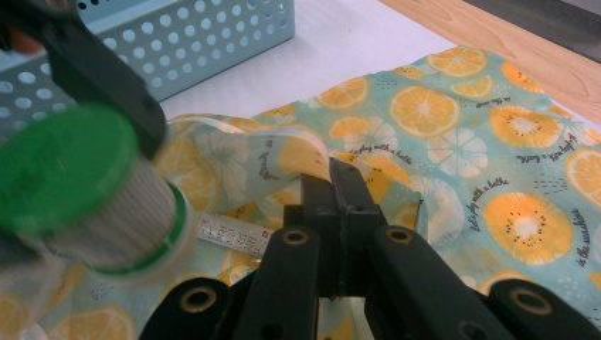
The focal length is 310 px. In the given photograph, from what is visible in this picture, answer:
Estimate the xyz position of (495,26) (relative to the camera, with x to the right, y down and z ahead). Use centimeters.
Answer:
(21.6, -15.9, 33.8)

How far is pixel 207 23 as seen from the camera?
258mm

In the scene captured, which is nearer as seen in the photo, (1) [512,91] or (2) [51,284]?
(2) [51,284]

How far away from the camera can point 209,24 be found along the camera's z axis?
0.26 metres

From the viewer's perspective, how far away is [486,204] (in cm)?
20.2

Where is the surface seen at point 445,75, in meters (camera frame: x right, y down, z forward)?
(0.125, -0.081, 0.264)

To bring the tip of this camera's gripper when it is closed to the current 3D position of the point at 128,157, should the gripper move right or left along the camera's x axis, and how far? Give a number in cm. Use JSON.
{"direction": "left", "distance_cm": 5.3}

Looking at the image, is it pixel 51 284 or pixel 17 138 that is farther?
pixel 51 284

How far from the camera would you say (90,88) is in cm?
8.9

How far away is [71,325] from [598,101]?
17.11 inches

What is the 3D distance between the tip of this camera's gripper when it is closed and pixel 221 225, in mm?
101

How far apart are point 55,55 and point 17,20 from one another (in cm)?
1.7

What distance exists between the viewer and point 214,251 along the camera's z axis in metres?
0.20

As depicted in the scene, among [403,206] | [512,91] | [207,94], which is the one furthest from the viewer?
[207,94]

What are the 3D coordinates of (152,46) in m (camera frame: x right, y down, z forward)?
(-0.118, -0.099, 0.245)

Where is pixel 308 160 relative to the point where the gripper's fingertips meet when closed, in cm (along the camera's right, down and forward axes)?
(-0.6, -1.0, 0.8)

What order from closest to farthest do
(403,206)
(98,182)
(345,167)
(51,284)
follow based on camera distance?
(98,182), (345,167), (403,206), (51,284)

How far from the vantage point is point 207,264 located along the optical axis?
199 mm

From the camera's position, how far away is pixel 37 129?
0.277ft

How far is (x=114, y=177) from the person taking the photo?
7.4cm

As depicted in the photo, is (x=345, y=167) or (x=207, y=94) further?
(x=207, y=94)

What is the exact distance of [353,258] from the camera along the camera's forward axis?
81 millimetres

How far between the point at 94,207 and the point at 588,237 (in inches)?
9.88

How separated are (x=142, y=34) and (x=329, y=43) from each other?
0.568 ft

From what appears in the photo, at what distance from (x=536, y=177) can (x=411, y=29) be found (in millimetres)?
193

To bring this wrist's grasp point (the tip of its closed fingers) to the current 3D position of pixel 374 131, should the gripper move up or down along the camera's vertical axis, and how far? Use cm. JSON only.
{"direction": "up", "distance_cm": 3.6}

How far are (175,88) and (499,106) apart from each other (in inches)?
10.92
